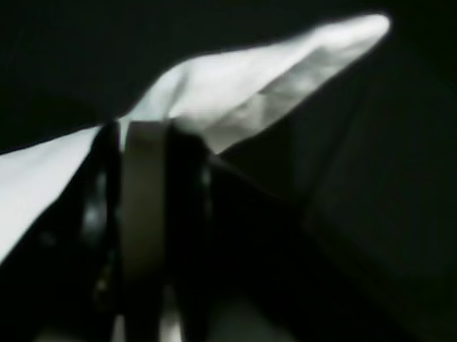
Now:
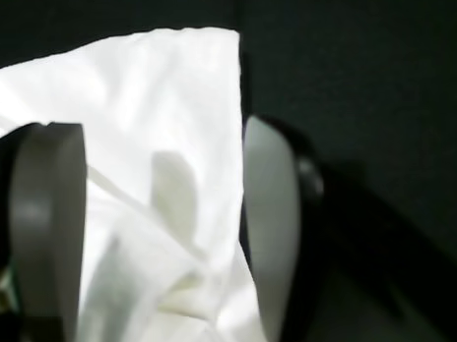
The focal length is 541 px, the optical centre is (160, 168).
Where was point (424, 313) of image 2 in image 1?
on the gripper
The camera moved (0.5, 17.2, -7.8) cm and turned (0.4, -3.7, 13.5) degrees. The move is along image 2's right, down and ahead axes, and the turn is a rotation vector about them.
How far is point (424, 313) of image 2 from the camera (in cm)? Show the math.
Match in image 1: it moves with the camera, so can't triangulate
Depth by eye: about 6.2 cm
